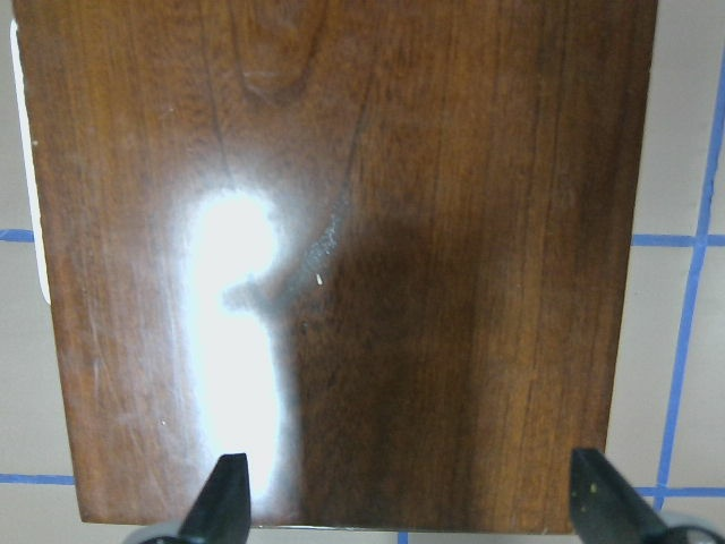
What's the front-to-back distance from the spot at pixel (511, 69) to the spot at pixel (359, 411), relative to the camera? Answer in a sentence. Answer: The spot at pixel (359, 411) sits 36 mm further back.
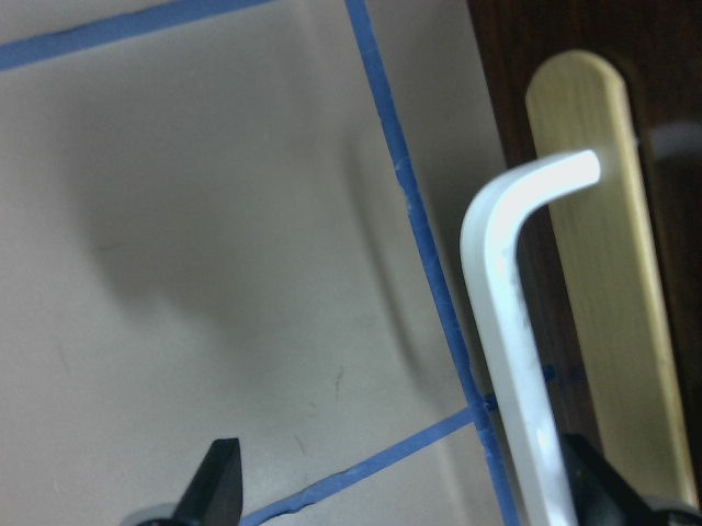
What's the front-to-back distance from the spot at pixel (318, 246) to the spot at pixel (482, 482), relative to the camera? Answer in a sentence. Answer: The spot at pixel (482, 482) sits 45 mm further back.
